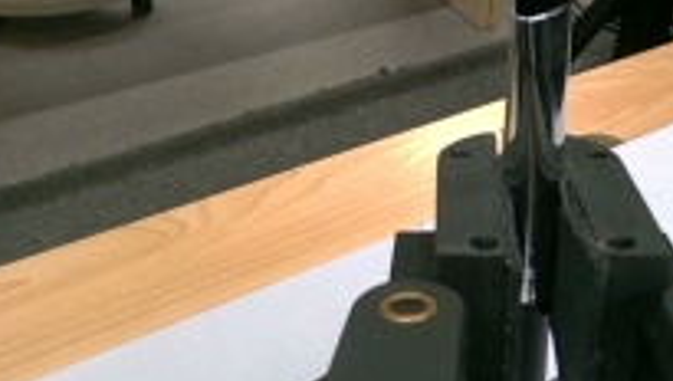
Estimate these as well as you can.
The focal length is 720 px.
What depth would a depth sensor at the camera report for the brush seen at (x=540, y=57)? Give it in mm.
85 millimetres
Estimate the camera's range to point (x=306, y=73). Give it in mm.
1603 millimetres
I want the depth gap: how far behind point (x=556, y=18) is point (x=172, y=330)? Give it in mm.
256 millimetres
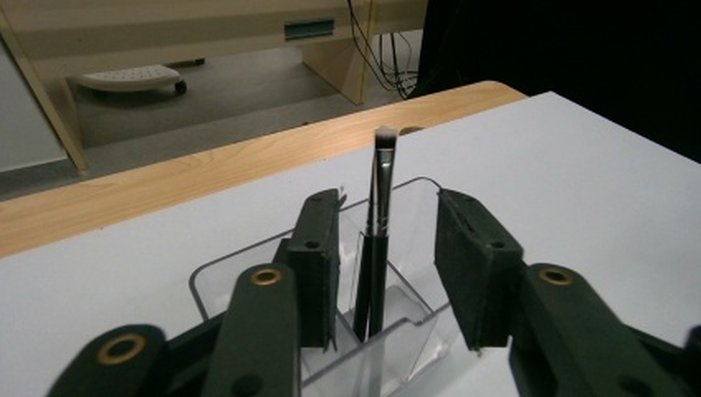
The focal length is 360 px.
What depth would a depth sensor at the camera report for the brush seen at (x=381, y=224)? Give it in mm.
169 millimetres
Estimate the camera's range to point (x=283, y=80). Give it in mm.
1876 millimetres
I want the depth gap: how far behind point (x=204, y=35) is point (x=305, y=118)? Give it in mm.
419 millimetres
